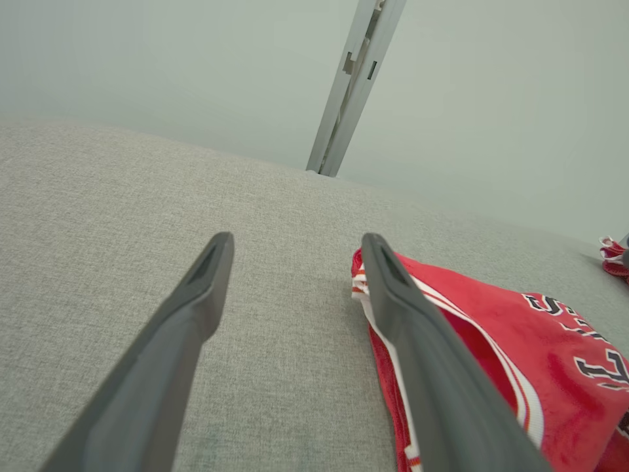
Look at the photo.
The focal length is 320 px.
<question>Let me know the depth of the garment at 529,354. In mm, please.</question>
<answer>About 207 millimeters.</answer>
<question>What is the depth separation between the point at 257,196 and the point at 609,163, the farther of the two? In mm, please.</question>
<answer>About 522 millimeters.</answer>
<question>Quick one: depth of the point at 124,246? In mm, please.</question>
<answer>About 222 millimeters.</answer>
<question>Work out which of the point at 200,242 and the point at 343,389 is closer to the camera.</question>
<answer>The point at 343,389.</answer>
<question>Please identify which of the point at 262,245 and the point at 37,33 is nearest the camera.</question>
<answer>The point at 262,245.</answer>
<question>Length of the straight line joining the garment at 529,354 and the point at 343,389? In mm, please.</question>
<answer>About 119 millimeters.</answer>
